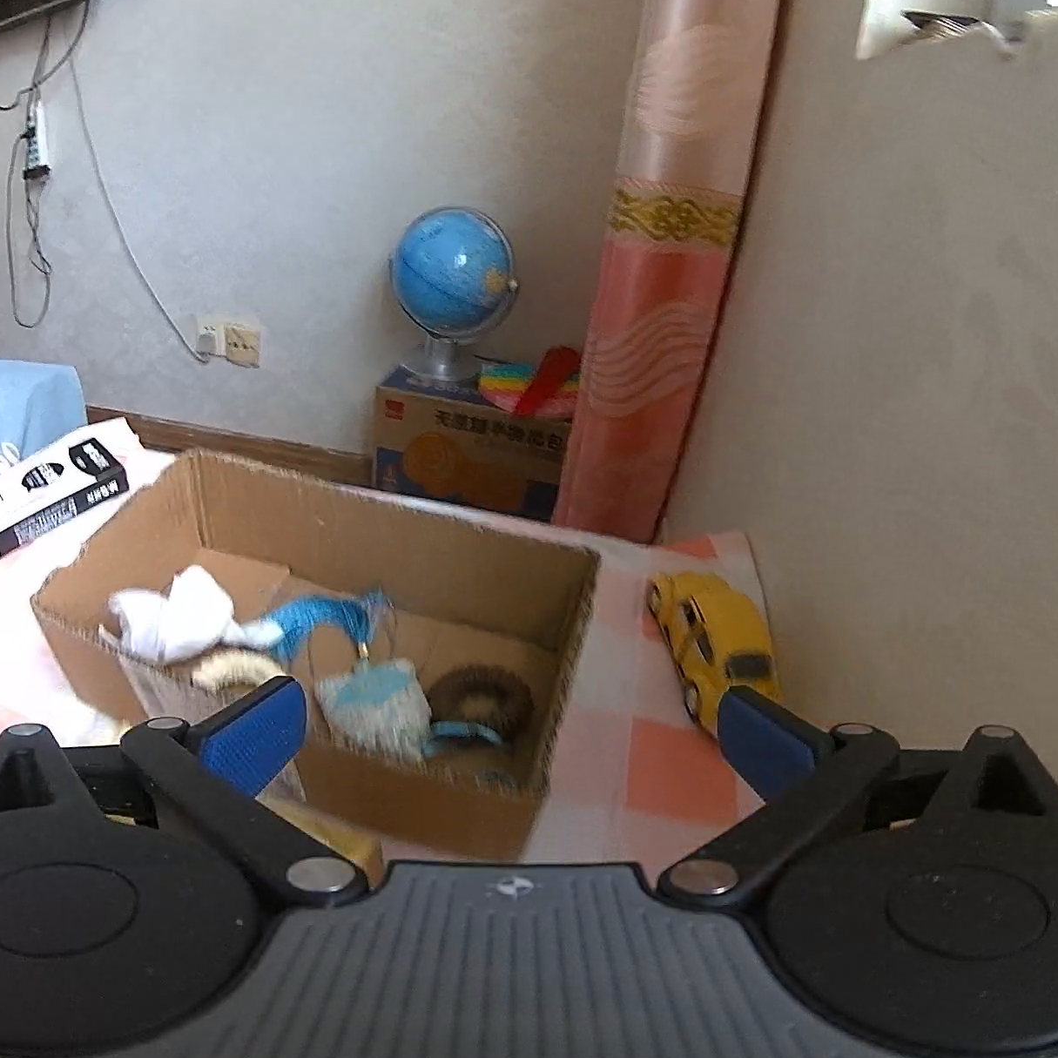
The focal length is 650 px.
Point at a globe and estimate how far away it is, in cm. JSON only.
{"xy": [451, 264], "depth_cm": 91.9}
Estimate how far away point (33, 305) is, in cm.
124.3
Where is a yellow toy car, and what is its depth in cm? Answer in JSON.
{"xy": [717, 637], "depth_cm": 31.3}
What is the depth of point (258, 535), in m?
0.340
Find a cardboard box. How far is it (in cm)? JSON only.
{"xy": [475, 594], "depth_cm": 32.5}
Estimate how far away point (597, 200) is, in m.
1.006
